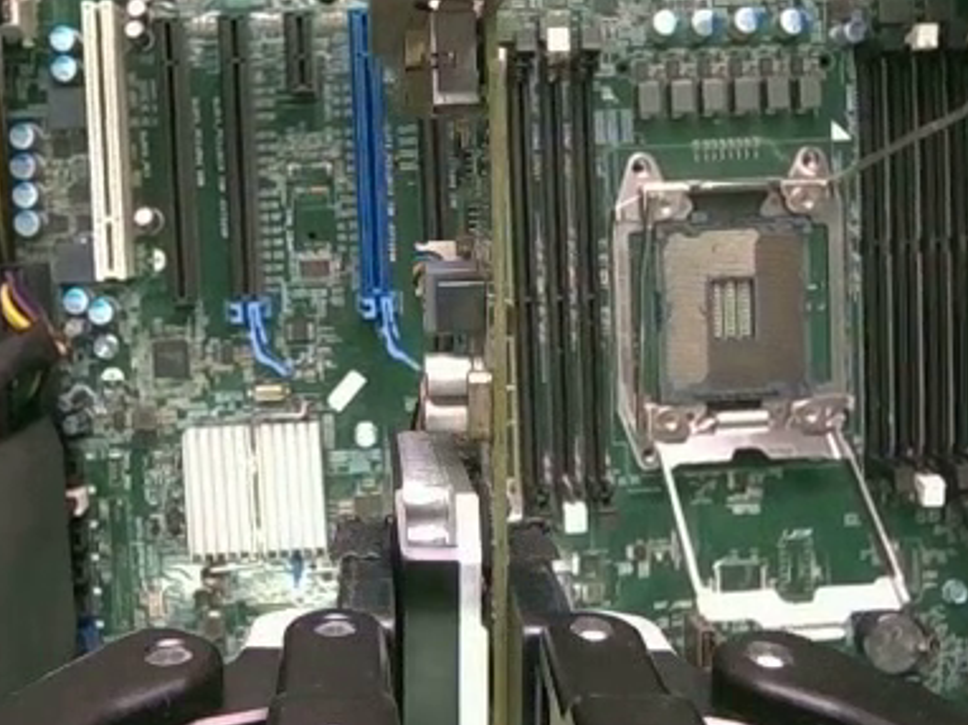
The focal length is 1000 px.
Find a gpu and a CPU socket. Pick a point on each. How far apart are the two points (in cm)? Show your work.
Gpu: at (442, 546), depth ≈ 13.4 cm
CPU socket: at (731, 307), depth ≈ 32.3 cm
Gap across the image ≈ 10.7 cm
Depth gap = 32.3 - 13.4 = 18.9 cm
Straight-line distance = √(gap across the image² + depth gap²) = √(10.7² + 18.9²) = 21.7 cm
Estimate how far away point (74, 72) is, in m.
0.309
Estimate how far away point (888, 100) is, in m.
0.322
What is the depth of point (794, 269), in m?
0.323
